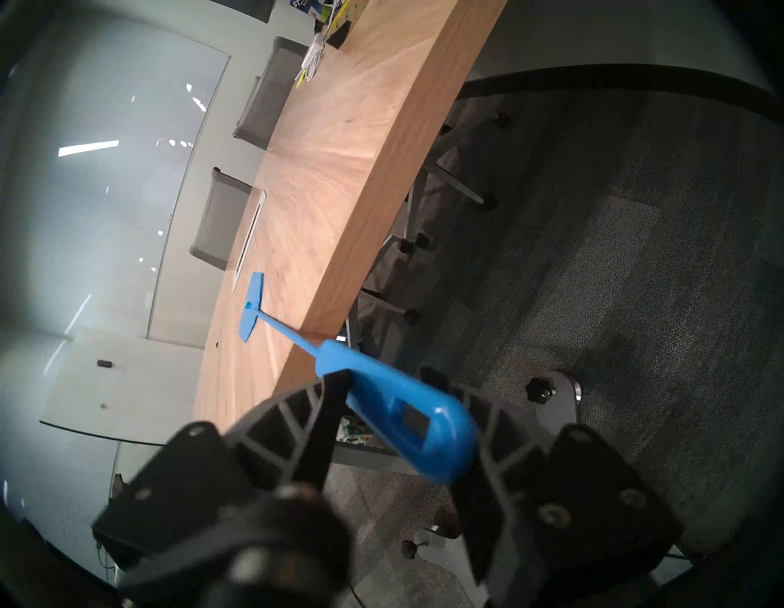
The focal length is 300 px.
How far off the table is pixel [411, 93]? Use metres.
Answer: 0.000
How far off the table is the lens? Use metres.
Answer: 0.078
